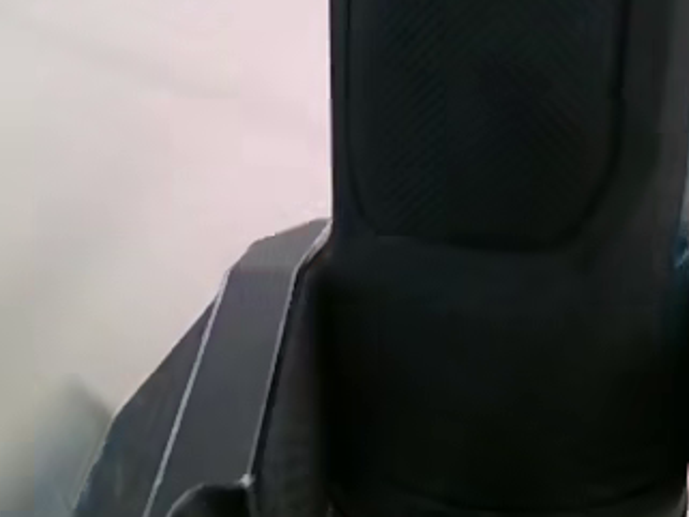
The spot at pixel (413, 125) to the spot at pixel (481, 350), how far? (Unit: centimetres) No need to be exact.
Roughly 2 centimetres.

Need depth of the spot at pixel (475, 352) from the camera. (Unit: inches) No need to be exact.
Roughly 3 inches.

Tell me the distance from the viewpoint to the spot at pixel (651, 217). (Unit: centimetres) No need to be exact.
Roughly 7 centimetres.

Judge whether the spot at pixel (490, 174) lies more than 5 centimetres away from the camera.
Yes.

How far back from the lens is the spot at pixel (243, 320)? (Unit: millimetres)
Roughly 75 millimetres.

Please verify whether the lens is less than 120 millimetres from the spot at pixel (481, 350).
Yes.

